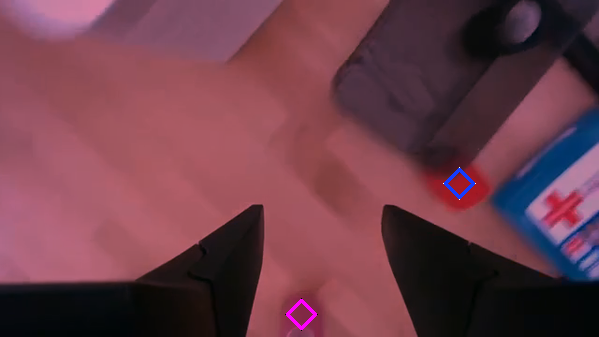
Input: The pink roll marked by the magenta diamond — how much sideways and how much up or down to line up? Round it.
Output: Translate 1 cm left and 21 cm down.
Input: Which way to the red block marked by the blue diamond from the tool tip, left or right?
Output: From what I can see, right.
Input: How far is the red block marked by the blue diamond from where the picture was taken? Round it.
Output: About 31 cm.
